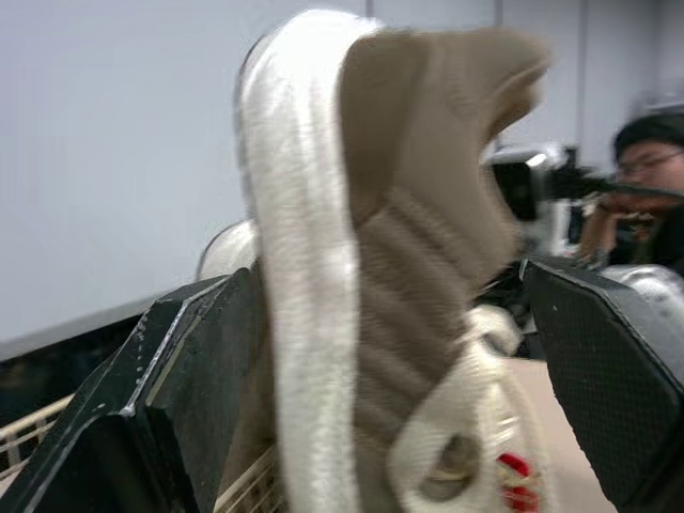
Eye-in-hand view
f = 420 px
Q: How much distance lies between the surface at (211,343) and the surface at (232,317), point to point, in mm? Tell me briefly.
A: Around 14 millimeters, point to point.
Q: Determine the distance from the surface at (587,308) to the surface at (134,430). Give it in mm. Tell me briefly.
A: Straight line: 76 millimeters.
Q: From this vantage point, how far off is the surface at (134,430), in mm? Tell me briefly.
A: Close to 56 millimeters.
